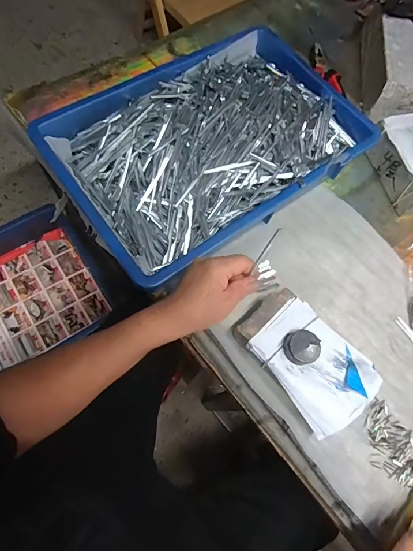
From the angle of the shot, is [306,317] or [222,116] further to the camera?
[222,116]

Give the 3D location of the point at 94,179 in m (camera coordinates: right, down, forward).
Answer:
(-0.153, -0.132, 0.473)

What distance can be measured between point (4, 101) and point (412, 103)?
2.155 ft

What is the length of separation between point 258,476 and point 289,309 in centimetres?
25.7

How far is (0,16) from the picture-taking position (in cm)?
112.9

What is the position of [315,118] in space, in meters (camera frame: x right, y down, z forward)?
(0.159, -0.229, 0.505)

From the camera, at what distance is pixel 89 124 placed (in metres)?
0.492

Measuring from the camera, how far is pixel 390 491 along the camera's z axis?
40.4 cm

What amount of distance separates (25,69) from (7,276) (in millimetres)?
914

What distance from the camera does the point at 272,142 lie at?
483 mm

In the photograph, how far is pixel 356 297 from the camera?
1.614ft

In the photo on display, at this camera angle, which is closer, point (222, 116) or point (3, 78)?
point (222, 116)

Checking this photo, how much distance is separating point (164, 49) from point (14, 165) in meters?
0.725

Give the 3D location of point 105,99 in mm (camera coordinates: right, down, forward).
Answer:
(-142, -246, 483)

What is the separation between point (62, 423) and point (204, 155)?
36.7 centimetres

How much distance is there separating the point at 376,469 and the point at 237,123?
48.0 centimetres

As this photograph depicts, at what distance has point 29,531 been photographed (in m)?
0.320

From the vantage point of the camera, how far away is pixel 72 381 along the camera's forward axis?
0.311 m

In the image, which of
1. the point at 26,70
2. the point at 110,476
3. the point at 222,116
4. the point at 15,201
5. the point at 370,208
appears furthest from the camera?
the point at 26,70

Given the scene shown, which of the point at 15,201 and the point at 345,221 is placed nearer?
the point at 345,221

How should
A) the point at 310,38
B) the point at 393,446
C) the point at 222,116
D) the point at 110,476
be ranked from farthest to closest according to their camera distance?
the point at 310,38 → the point at 222,116 → the point at 393,446 → the point at 110,476

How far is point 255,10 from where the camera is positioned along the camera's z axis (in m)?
0.680

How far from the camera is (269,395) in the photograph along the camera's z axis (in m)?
0.422
